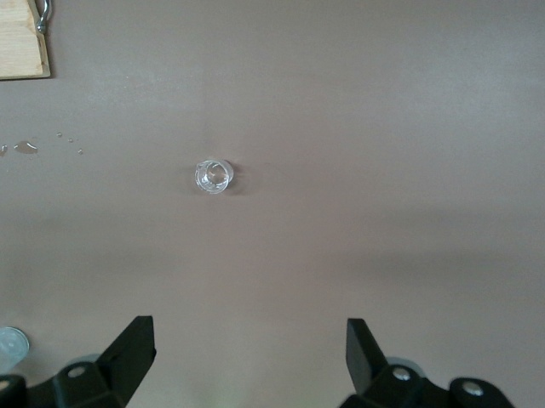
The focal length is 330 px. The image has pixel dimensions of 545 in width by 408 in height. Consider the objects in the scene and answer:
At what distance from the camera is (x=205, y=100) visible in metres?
0.50

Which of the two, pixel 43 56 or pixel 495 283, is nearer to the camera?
pixel 43 56

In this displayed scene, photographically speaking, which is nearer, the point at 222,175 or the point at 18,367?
the point at 222,175

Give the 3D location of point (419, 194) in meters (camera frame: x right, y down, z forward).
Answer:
(0.230, -0.018, 0.521)

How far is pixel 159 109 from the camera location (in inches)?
20.06

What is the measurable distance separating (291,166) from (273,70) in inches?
5.75

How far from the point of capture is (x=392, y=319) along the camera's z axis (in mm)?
570

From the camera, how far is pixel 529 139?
19.54 inches

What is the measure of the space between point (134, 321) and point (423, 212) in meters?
0.49

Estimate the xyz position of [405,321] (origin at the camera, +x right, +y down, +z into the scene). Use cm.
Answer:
(22.8, 20.3, 57.0)

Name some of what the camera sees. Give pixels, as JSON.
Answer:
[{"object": "glass", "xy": [214, 175]}]

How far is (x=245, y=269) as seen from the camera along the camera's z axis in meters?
0.56

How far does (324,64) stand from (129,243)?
429 mm

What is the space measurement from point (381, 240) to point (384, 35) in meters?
0.31

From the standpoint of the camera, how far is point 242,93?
49.9cm

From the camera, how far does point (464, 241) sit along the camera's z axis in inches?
21.06

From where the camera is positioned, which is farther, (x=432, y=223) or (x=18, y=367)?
(x=18, y=367)

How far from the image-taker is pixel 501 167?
507mm
